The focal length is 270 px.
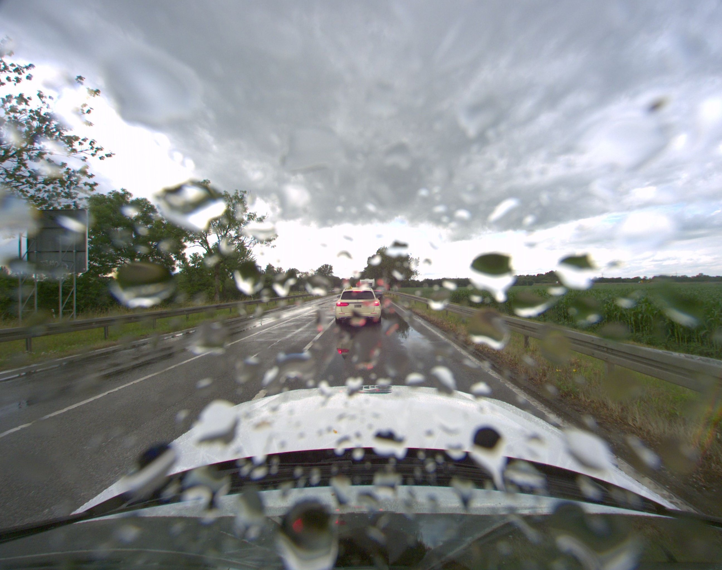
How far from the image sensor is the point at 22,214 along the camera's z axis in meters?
11.6

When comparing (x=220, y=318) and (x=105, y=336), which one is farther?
(x=220, y=318)

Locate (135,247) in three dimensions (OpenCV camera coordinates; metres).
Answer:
(-25.33, -3.88, 29.64)

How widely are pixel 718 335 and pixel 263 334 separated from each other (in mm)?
14172

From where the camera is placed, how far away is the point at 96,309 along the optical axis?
25.3m

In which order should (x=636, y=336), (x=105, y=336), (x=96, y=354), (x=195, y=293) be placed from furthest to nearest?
(x=195, y=293) → (x=636, y=336) → (x=105, y=336) → (x=96, y=354)

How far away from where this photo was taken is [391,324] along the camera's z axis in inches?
406

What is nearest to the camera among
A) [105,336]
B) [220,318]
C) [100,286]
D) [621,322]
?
[105,336]

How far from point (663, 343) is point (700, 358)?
1991 millimetres

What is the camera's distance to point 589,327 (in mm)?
12557

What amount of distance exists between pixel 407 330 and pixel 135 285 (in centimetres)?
3368

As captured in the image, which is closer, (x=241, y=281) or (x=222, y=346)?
(x=222, y=346)

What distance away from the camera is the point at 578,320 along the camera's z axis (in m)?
13.9

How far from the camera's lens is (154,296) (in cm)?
3141

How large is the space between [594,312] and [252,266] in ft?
204

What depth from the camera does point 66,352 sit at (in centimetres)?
696

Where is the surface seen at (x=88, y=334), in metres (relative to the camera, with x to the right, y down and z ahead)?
(-9.87, 1.81, 9.59)

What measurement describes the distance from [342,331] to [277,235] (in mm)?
21571

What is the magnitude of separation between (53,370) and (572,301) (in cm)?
2045

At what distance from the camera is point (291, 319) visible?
13.1 m

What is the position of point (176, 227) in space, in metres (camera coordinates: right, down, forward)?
(-15.58, -4.53, 22.24)

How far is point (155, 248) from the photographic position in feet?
86.9

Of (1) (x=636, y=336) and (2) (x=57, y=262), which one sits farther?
(2) (x=57, y=262)
